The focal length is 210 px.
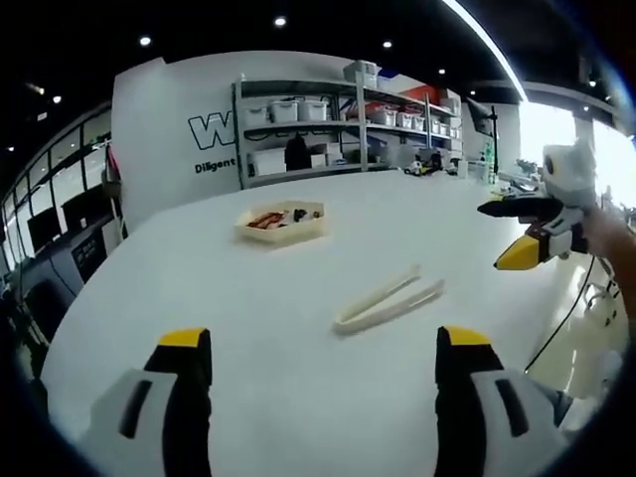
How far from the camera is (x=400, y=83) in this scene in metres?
2.956

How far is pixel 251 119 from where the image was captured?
1803 millimetres

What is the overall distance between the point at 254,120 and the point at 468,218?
2085mm

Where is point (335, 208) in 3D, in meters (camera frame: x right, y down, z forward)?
(0.036, -0.086, 0.577)

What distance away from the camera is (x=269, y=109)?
1.868m

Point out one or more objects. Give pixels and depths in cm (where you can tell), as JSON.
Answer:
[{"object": "white table", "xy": [248, 318], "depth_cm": 21.2}, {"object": "shallow beige tray", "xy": [281, 222]}, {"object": "cable", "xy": [566, 317]}]

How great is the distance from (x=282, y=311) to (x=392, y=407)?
15.3 centimetres

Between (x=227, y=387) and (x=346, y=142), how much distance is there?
10.318ft

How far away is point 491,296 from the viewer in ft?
0.639

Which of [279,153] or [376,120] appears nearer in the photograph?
[279,153]

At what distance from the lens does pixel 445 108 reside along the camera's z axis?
10.459 ft

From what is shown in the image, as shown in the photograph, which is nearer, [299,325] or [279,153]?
[299,325]

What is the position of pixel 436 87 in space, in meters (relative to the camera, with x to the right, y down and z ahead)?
(2.581, -3.419, 3.290)

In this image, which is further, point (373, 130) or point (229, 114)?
point (373, 130)

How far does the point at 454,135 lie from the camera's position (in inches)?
130.02

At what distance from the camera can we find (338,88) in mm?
2260

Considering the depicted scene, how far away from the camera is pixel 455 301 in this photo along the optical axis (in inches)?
8.02

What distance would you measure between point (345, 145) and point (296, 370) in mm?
3089
